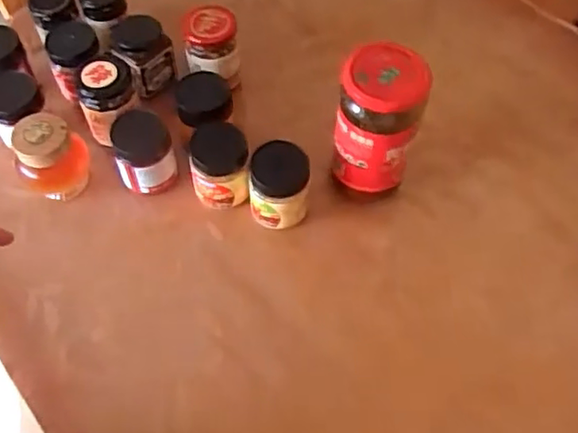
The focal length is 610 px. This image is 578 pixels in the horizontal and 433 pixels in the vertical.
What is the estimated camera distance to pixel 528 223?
2.281 feet

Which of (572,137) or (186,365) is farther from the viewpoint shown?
(572,137)

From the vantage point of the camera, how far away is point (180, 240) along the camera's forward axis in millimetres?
693

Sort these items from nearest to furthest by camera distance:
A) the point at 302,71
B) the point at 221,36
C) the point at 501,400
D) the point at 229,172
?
1. the point at 501,400
2. the point at 229,172
3. the point at 221,36
4. the point at 302,71

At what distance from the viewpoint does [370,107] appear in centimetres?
58.6

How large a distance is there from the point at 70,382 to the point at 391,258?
36.1 cm

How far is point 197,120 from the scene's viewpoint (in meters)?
0.677

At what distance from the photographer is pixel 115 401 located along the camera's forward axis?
59.1 cm

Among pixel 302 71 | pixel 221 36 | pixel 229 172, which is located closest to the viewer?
pixel 229 172

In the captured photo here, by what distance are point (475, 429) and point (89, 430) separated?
0.373 m

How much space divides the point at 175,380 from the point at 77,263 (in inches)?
7.30

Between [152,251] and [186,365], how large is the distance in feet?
0.483

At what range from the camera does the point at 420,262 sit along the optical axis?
2.188ft

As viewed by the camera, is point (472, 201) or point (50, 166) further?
point (472, 201)

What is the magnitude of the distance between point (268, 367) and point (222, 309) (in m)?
0.081

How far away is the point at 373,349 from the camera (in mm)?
611

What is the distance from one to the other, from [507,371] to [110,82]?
1.707 ft

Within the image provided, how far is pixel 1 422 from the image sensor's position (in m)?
0.577

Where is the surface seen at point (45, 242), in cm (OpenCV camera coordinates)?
(-28.3, 3.0, 69.3)

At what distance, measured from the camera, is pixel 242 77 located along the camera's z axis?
828mm

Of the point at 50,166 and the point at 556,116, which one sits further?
the point at 556,116

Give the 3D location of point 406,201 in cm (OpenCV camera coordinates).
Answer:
(13.6, -1.8, 71.5)

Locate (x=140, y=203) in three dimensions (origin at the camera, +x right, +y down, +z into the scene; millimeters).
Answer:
(-178, -15, 721)
